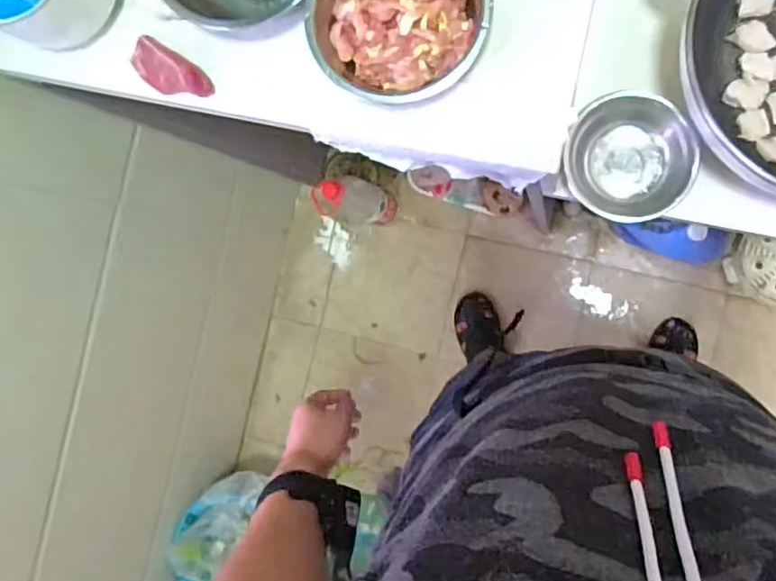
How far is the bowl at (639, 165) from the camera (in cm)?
61.6
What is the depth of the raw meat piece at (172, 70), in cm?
54.6
